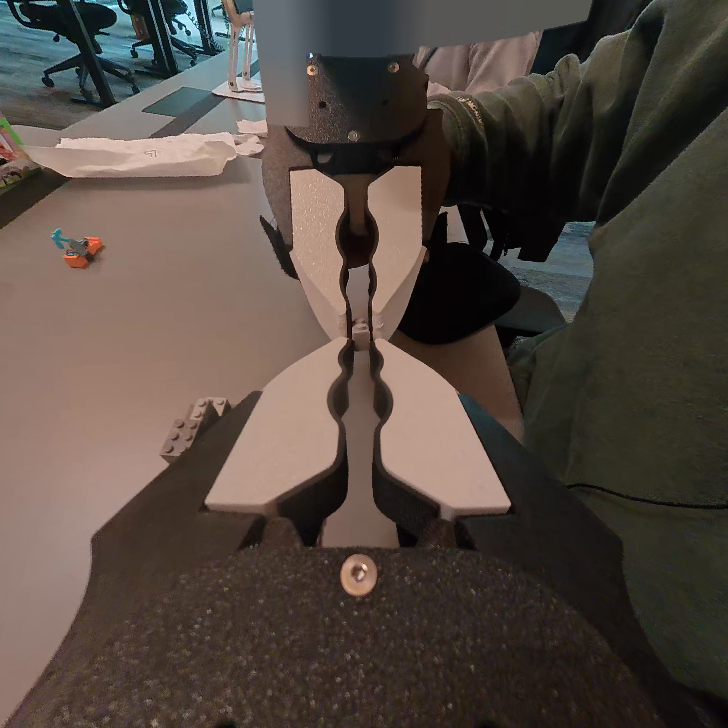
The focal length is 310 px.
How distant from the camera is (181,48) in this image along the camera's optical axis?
3.287 m

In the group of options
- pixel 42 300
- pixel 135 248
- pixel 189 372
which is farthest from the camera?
pixel 135 248

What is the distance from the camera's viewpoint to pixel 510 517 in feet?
0.203

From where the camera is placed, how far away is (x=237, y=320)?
1.004 feet

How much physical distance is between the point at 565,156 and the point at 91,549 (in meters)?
0.457

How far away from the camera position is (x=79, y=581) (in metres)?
0.173

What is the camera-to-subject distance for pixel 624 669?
41mm

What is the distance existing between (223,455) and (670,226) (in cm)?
26.3

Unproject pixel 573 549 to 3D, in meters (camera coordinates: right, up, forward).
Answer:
(0.039, -0.035, 0.057)

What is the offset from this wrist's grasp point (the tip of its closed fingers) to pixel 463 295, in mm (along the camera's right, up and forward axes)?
(113, 67, 197)

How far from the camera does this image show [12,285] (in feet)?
0.979

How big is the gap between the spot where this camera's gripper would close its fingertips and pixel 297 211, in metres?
0.072

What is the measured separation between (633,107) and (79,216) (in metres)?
0.574

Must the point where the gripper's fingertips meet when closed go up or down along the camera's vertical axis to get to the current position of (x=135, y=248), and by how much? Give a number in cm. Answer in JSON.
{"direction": "up", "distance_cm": 12.4}

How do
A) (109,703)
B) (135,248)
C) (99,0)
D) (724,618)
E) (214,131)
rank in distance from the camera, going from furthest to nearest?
(99,0) > (214,131) > (135,248) > (724,618) > (109,703)

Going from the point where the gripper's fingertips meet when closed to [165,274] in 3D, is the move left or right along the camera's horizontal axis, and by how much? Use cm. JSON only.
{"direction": "left", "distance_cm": 21.5}

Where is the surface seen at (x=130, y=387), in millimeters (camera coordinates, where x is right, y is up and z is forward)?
(-190, -19, 248)

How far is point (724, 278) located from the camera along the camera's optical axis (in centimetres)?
15.1

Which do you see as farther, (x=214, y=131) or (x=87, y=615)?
(x=214, y=131)

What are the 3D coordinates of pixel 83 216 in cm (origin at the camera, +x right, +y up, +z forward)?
(-34.7, 18.2, 37.8)

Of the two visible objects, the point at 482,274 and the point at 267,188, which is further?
the point at 482,274

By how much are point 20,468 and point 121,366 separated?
0.298 ft

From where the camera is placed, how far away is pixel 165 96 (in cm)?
79.9

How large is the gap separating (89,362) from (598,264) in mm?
420

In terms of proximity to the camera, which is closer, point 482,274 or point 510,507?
point 510,507

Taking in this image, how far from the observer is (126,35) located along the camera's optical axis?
3.527 m

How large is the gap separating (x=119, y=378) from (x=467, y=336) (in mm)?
326
